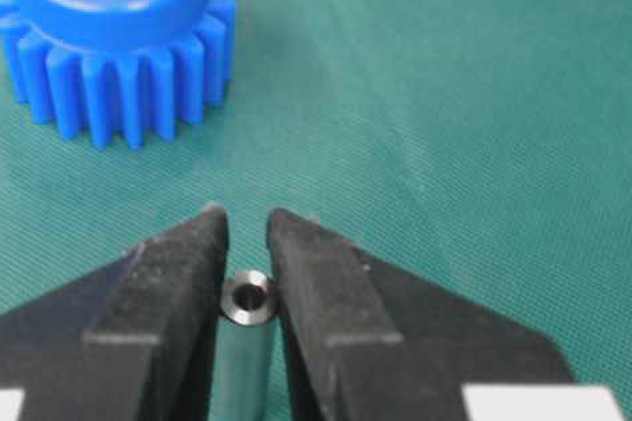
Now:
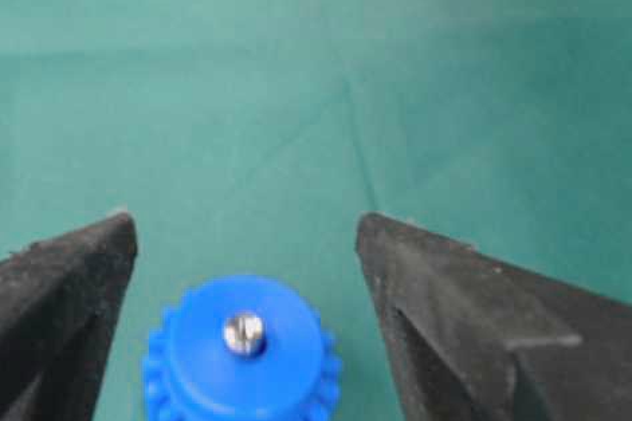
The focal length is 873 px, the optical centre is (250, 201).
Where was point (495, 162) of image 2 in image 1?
out of view
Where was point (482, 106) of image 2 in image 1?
out of view
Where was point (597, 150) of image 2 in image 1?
out of view
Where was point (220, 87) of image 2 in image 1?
out of view
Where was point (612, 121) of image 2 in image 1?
out of view
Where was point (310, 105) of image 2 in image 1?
out of view
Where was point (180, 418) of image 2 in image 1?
[43, 48]
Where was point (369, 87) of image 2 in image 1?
out of view
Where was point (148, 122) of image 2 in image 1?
out of view
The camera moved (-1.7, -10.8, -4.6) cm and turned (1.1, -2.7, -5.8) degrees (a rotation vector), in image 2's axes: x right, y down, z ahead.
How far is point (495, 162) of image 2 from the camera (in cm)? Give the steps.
Same point in image 1: out of view, so can't triangulate
Estimated depth ≈ 38.2 cm
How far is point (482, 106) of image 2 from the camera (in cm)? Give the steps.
Same point in image 1: out of view, so can't triangulate
Estimated depth ≈ 40.1 cm
